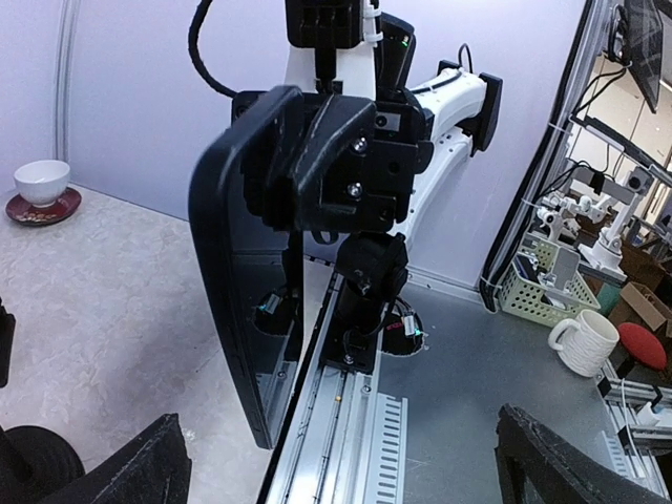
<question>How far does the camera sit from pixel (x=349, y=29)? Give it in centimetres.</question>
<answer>14.5</answer>
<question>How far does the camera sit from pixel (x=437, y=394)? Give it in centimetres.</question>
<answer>44.8</answer>
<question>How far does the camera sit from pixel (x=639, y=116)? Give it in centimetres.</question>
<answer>342.1</answer>
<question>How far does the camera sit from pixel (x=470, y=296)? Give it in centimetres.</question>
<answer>68.1</answer>
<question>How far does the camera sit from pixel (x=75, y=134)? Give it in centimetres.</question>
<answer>70.6</answer>
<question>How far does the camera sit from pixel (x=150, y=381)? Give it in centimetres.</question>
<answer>35.4</answer>
